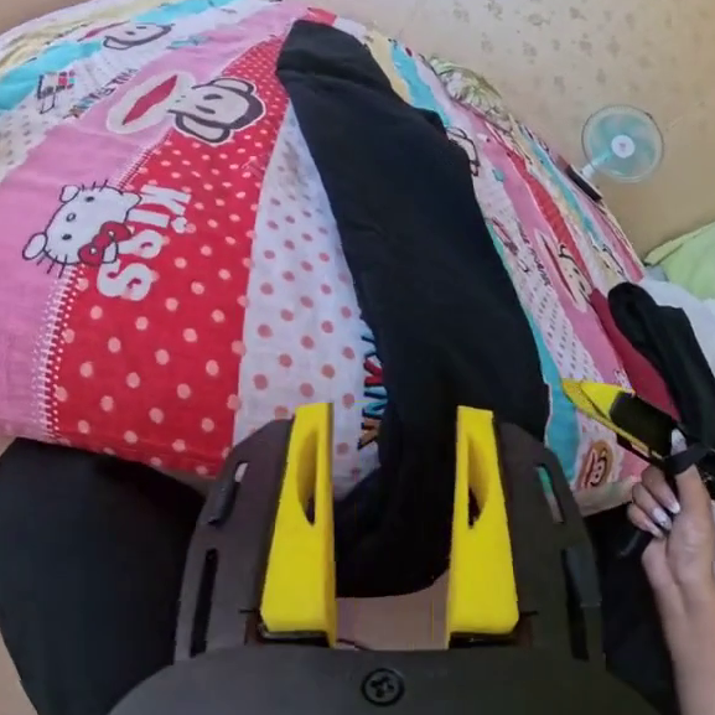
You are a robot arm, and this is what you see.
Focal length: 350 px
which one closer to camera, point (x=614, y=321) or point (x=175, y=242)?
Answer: point (x=175, y=242)
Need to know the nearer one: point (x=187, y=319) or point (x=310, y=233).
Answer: point (x=187, y=319)
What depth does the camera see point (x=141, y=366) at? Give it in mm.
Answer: 182 millimetres
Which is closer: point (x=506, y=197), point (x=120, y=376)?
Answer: point (x=120, y=376)
